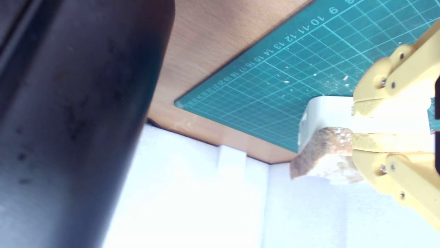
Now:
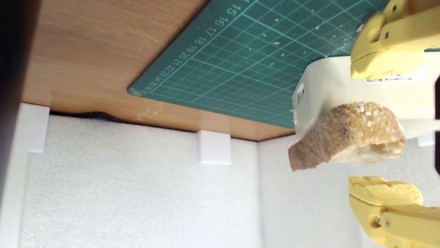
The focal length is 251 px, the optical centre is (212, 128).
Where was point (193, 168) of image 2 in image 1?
[211, 175]
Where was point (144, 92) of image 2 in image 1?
[186, 105]
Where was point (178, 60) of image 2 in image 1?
[216, 85]
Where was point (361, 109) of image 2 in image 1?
[338, 131]
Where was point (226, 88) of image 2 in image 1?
[248, 109]
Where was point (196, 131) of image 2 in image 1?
[218, 145]
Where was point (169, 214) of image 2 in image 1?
[188, 209]
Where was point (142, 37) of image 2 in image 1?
[196, 68]
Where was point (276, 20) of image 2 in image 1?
[286, 67]
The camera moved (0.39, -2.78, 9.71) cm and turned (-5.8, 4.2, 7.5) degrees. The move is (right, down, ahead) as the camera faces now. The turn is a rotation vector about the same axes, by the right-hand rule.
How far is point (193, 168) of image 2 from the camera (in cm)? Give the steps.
Same point in image 1: (211, 175)
Lens distortion: small
Without the rotation = (211, 175) rotated by (5.8, -4.2, -7.5) degrees = (197, 150)
Shift in y = 150 - 168 = -18 px
Pixels from centre = 150 - 128 = 22 px
Depth = (focal length × move down - pixels from centre × move ahead) / shift = (251 × (-2.78) - 22 × 9.71) / (-18) = (-697.78 - 213.62) / (-18) = -911.4 / (-18) = 50.6 cm
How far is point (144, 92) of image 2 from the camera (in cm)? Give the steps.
Same point in image 1: (186, 105)
Lens distortion: small
Without the rotation = (186, 105) rotated by (5.8, -4.2, -7.5) degrees = (162, 84)
Shift in x = 162 - 144 = 18 px
Pixels from centre = 162 - 212 = -50 px
Depth = (focal length × move right - pixels from centre × move ahead) / shift = (251 × 0.39 - (-50) × 9.71) / 18 = (97.89 - (-485.5)) / 18 = 583.39 / 18 = 32.4 cm
